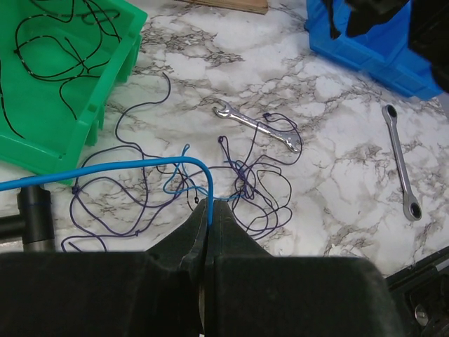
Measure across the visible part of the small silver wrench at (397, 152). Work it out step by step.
True size ≈ 22.8 cm
Edge pixels: (386, 105), (414, 220)
Size in the image = √((414 - 386)² + (220 - 105)²) = 118 px
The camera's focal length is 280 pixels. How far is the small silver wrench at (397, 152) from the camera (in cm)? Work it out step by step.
Depth = focal length · true size / size in the image = 280 · 22.8 / 118 = 54.1 cm
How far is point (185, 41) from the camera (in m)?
0.386
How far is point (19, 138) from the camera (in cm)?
22.8
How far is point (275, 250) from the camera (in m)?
0.354
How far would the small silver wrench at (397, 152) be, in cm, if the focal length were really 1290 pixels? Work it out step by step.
Depth = focal length · true size / size in the image = 1290 · 22.8 / 118 = 249.3 cm
